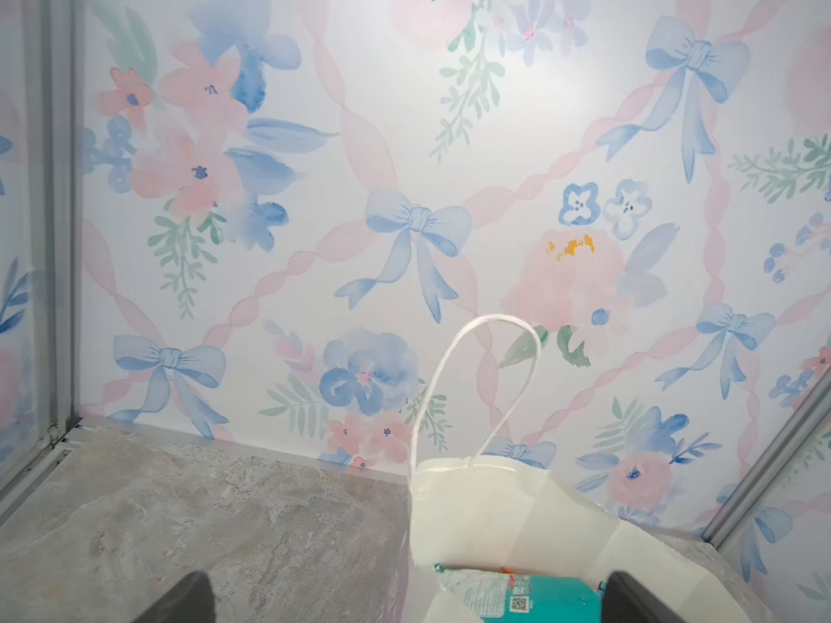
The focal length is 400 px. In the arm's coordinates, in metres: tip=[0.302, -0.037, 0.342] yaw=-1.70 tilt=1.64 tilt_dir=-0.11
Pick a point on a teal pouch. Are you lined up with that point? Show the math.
Teal pouch: at (532, 609)
Where the gripper would land if lowered straight down: below the image
Error right in the image ≈ 0.122 m
Error up in the image ≈ 0.111 m
Image right, in the arm's axes = (cos(yaw), sin(yaw)) = (cos(-1.70), sin(-1.70)) = (-0.129, -0.992)
Image up, in the arm's axes = (-sin(yaw), cos(yaw)) = (0.992, -0.129)
Move = error right × image right + error up × image up = 0.122 × (-0.129, -0.992) + 0.111 × (0.992, -0.129) = (0.094, -0.135) m
Goal = tip + move = (0.302, -0.037) + (0.094, -0.135) = (0.396, -0.172) m
Length of the move = √(0.094² + (-0.135)²) = 0.165 m
Lined up (within 0.02 m)? 0.165 ≥ 0.02, so no
